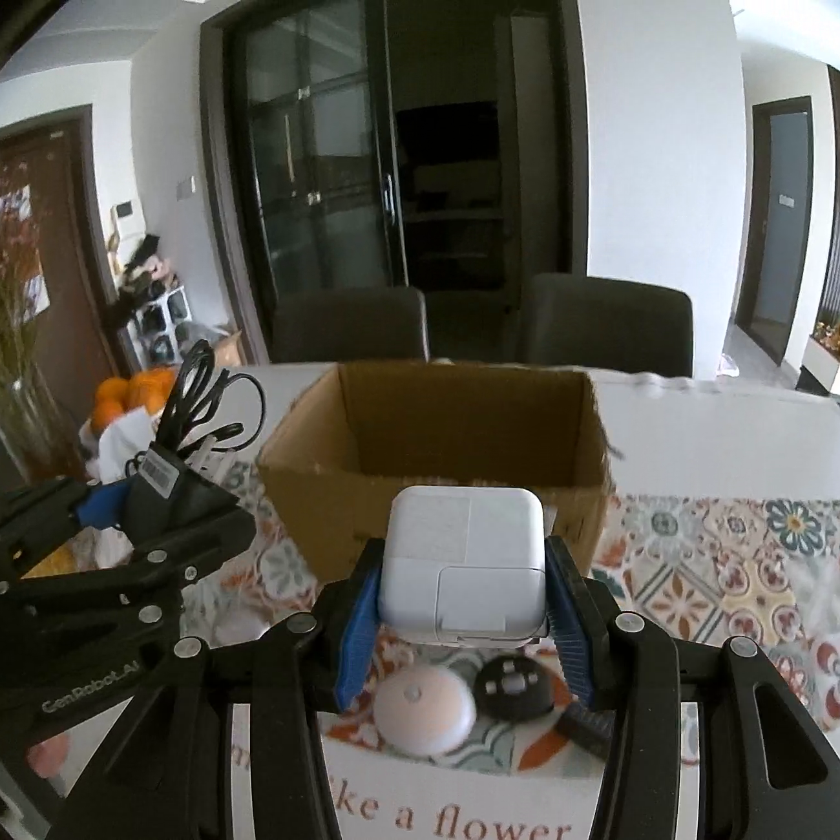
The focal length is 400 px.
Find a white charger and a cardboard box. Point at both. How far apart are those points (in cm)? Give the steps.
White charger: pixel (463, 558), depth ≈ 10.1 cm
Cardboard box: pixel (373, 430), depth ≈ 39.5 cm
Gap in the image plane ≈ 10.1 cm
Depth gap = 39.5 - 10.1 = 29.4 cm
Distance = sqrt(gap in the image plane^2 + depth gap^2) = sqrt(10.1^2 + 29.4^2) = 31.1 cm
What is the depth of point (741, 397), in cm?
56.7
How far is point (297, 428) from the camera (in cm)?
30.5
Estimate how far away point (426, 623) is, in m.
0.09
